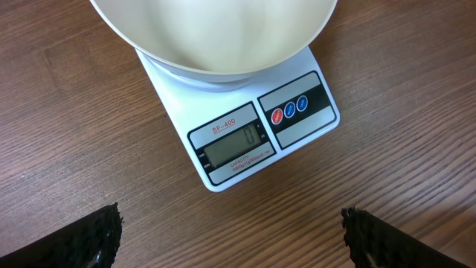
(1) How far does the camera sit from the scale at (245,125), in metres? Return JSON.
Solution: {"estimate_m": 0.224}
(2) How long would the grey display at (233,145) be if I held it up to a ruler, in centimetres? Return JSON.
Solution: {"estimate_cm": 5.1}
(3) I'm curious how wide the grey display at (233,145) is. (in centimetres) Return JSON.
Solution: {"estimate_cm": 2.0}
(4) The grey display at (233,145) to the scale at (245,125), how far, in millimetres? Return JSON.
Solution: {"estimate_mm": 22}
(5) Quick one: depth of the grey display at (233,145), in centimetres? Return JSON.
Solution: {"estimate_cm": 22.2}
